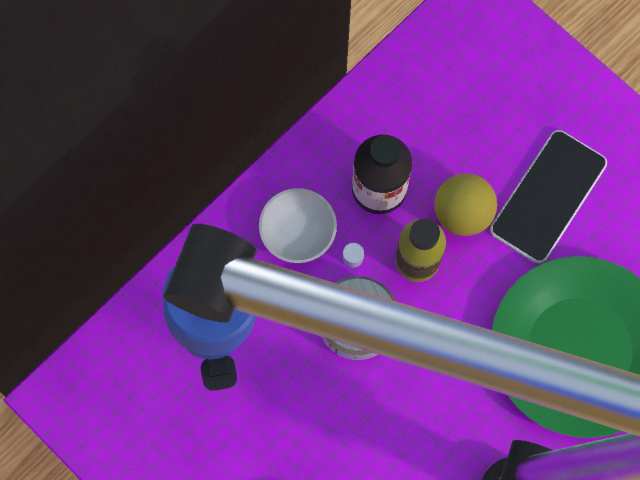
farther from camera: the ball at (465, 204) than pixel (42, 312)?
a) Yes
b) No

b)

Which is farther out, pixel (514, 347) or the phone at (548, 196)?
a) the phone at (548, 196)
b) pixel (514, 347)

a)

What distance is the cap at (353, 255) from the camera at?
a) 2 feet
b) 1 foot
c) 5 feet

c)

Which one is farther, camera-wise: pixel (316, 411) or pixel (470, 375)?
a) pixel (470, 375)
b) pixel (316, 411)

b)

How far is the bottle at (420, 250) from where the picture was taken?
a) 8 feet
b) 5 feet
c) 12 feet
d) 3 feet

b)

